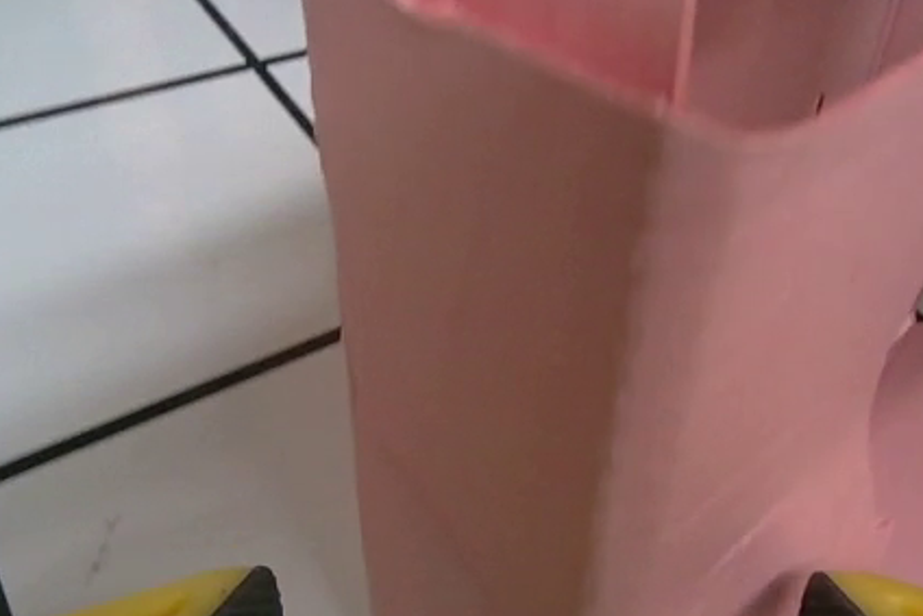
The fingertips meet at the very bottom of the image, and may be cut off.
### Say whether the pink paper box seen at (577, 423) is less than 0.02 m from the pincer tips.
No

